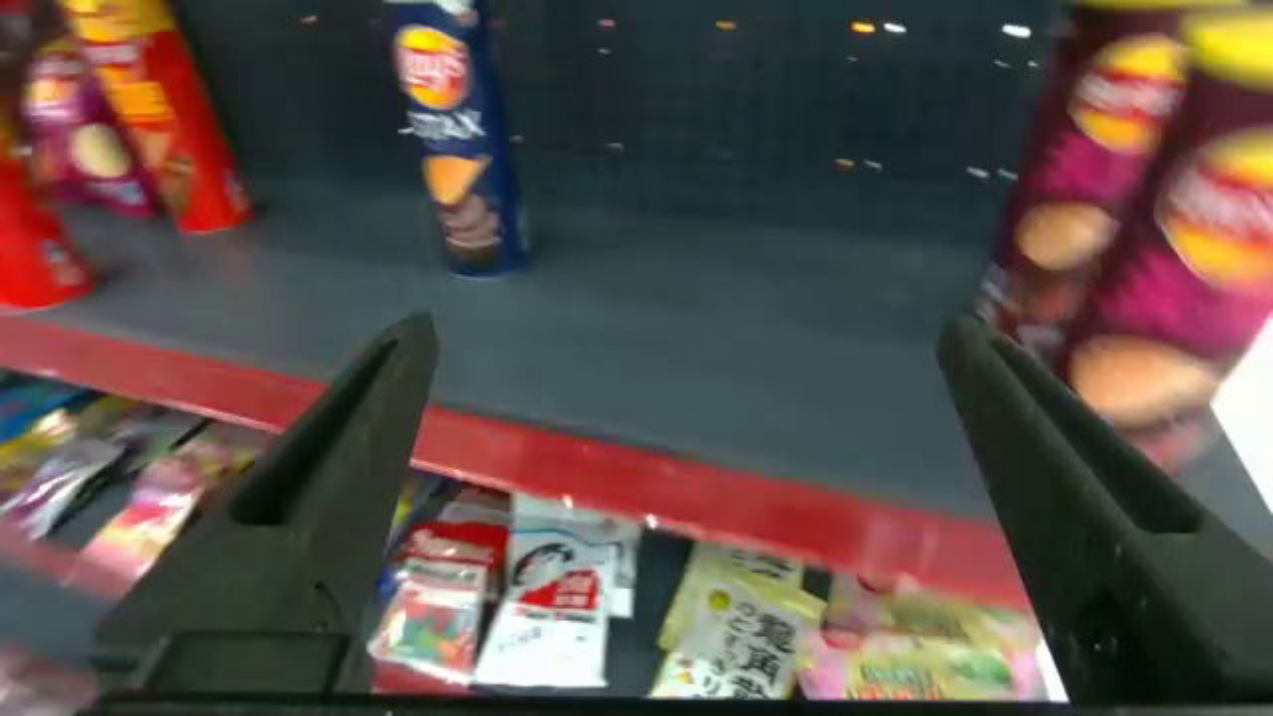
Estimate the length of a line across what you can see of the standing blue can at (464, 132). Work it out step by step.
Actual span ≈ 6.0 cm
Endpoints: (420, 140), (506, 126)
Apparent span = √((506 − 420)² + (140 − 126)²) = 87 px
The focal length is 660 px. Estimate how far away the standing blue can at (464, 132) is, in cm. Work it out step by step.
Distance from the camera = focal length × actual span ÷ apparent span = 660 × 6.0 ÷ 87 = 45.5 cm
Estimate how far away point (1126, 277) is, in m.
0.275
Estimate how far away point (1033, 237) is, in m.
0.378
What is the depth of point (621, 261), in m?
0.536
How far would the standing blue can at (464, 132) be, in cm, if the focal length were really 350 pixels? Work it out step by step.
Distance from the camera = focal length × actual span ÷ apparent span = 350 × 6.0 ÷ 87 = 24.1 cm
